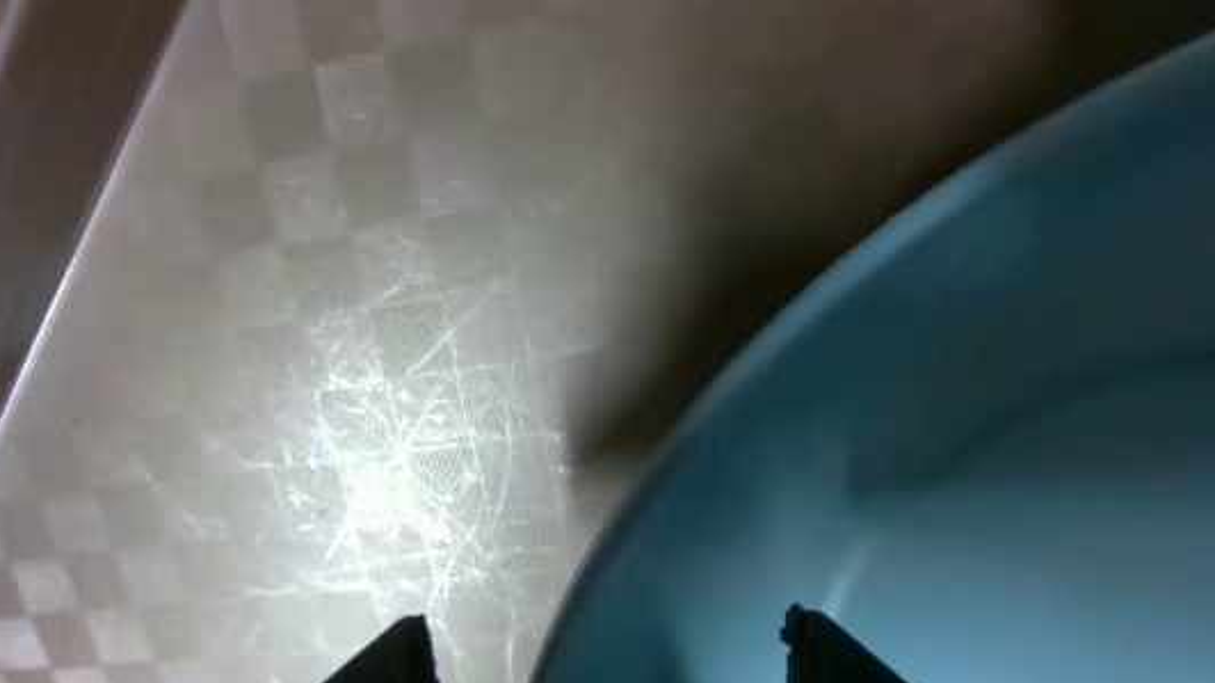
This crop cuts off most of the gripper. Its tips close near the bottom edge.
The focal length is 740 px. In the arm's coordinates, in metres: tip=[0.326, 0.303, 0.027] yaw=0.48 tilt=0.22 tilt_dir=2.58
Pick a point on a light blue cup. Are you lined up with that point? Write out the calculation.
Light blue cup: pixel (1001, 462)
Spot straight below the gripper: (618, 561)
Error right in the image ≈ 0.052 m
Error up in the image ≈ 0.026 m
Image right, in the arm's axes = (cos(yaw), sin(yaw)) = (cos(0.48), sin(0.48)) = (0.887, 0.462)
Image up, in the arm's axes = (-sin(yaw), cos(yaw)) = (-0.462, 0.887)
Move = error right × image right + error up × image up = 0.052 × (0.887, 0.462) + 0.026 × (-0.462, 0.887) = (0.034, 0.047) m
Goal = tip + move = (0.326, 0.303) + (0.034, 0.047) = (0.360, 0.350) m
Distance to move = √(0.034² + 0.047²) = 0.058 m
Lined up (within 0.02 m)? 0.058 ≥ 0.02, so no
